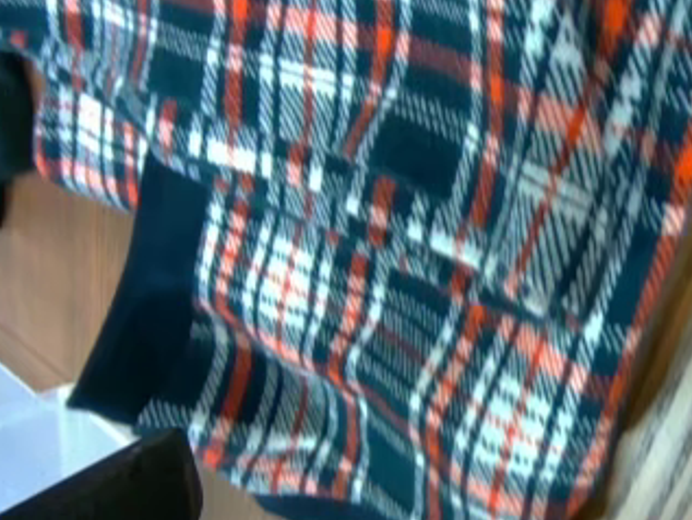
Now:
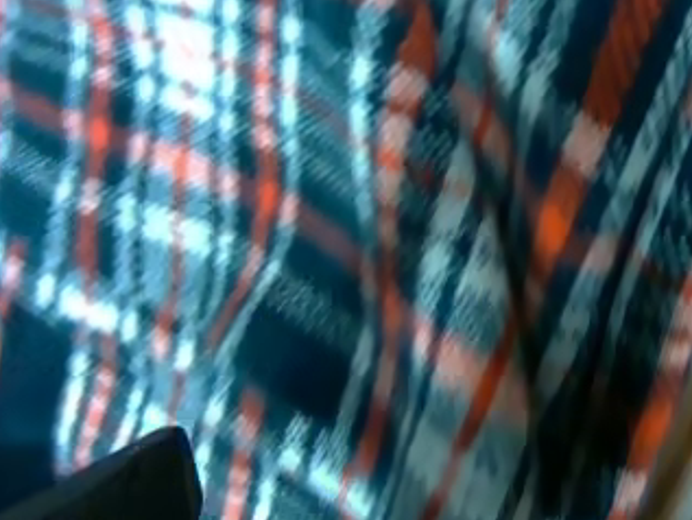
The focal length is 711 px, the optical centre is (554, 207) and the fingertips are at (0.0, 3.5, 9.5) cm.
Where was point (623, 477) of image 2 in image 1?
[668, 206]
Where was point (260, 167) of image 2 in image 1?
[378, 16]
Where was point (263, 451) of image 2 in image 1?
[393, 226]
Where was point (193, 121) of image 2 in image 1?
out of view
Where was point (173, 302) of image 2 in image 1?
[305, 136]
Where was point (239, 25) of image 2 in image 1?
out of view
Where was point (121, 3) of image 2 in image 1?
out of view
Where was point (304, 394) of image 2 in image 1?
[425, 175]
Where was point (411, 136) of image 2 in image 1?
out of view
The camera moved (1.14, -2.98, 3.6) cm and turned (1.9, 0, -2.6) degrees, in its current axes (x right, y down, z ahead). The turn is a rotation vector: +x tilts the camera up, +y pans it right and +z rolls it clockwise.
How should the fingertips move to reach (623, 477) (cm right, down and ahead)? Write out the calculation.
In image 1: (668, 206)
Lens distortion: small
Without the rotation = (668, 206) rotated by (-1.9, 0, 2.6) degrees = (667, 235)
Parallax in y = 235 - 477 = -242 px
Pixels from centre = 235 - 207 = 28 px
Depth = (focal length * move down - pixels from centre * move ahead) / parallax = (711 * (-2.98) - 28 * 3.6) / (-242) = (-2118.78 - 100.8) / (-242) = -2219.58 / (-242) = 9.2 cm
Right of the camera = (x - centre x) * depth / focal length = (623 - 554) * 9.2 / 711 = 0.9 cm
Down from the camera = (y - centre y) * depth / focal length = (477 - 207) * 9.2 / 711 = 3.5 cm
Offset = (right, down, depth) - fingertips = (0.9, 3.5, 9.2) - (0.0, 3.5, 9.5) = (0.9, 0.0, -0.3) cm
Would closing now pinch that exact spot? yes
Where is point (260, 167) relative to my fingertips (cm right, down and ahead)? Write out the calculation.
In image 1: (378, 16)
Lens distortion: small
Without the rotation = (378, 16) rotated by (-1.9, 0, 2.6) degrees = (388, 33)
Parallax in y = 33 - 167 = -134 px
Pixels from centre = 33 - 207 = -174 px
Depth = (focal length * move down - pixels from centre * move ahead) / parallax = (711 * (-2.98) - (-174) * 3.6) / (-134) = (-2118.78 - (-626.4)) / (-134) = -1492.38 / (-134) = 11.1 cm
Right of the camera = (x - centre x) * depth / focal length = (260 - 554) * 11.1 / 711 = -4.6 cm
Down from the camera = (y - centre y) * depth / focal length = (167 - 207) * 11.1 / 711 = -0.6 cm
Offset = (right, down, depth) - fingertips = (-4.6, -0.6, 11.1) - (0.0, 3.5, 9.5) = (-4.6, -4.1, 1.6) cm
Would closing now pinch that exact spot? no
